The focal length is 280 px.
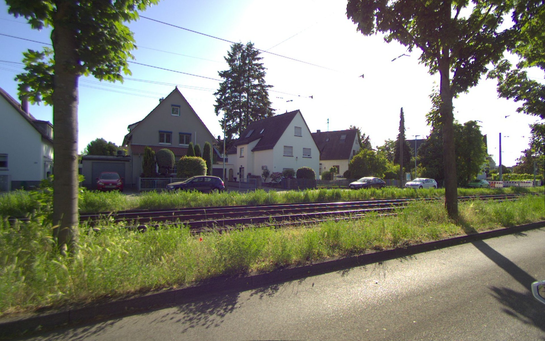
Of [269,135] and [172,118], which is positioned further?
[269,135]

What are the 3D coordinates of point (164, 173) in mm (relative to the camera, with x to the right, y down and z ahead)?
(-9441, 70, 23938)

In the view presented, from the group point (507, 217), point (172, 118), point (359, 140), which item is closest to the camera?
point (507, 217)

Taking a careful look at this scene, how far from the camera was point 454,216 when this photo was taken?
8.54 metres

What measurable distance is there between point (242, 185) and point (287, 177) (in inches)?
191

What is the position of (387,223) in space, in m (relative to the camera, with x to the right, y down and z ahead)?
(2.85, 1.24, 7.09)

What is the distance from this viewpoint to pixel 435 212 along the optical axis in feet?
29.1

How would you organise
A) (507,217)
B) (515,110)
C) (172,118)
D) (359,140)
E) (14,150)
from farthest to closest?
(359,140) > (172,118) > (14,150) > (515,110) > (507,217)

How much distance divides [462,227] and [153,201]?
11.1 meters

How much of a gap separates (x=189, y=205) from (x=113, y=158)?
55.0ft

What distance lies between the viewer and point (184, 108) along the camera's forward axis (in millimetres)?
29159

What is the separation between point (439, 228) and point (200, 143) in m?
26.3

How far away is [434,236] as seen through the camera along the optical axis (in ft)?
20.6

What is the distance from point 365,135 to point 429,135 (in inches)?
608

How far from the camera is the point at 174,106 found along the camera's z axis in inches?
1137

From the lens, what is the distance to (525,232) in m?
7.58

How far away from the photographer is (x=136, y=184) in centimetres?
2315

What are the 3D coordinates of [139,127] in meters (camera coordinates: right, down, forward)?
(-13.06, -4.21, 26.98)

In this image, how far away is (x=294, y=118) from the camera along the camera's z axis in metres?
37.0

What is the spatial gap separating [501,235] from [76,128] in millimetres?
9476

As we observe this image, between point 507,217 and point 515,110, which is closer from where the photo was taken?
point 507,217

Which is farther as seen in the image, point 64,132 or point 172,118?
point 172,118

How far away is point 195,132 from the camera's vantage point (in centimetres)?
2975
